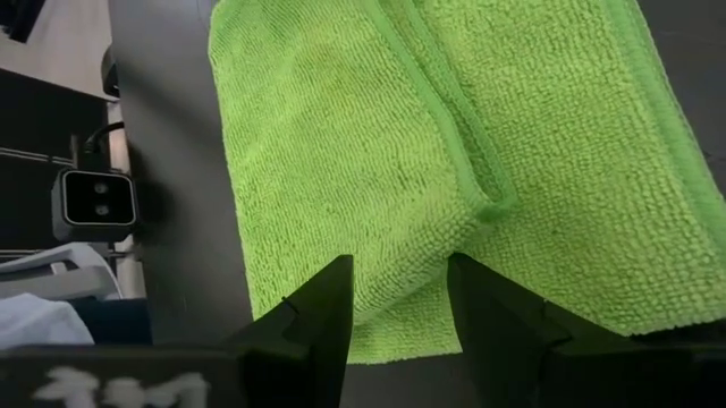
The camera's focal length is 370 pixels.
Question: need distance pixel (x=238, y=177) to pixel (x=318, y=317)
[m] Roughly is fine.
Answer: 0.14 m.

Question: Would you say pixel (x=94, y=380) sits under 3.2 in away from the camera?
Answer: Yes.

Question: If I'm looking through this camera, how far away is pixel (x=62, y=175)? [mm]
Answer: 256 mm.

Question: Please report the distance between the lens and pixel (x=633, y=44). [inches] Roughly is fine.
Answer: 4 in.

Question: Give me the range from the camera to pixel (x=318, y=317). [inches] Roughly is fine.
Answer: 3 in.

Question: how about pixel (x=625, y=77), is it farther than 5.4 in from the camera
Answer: No.

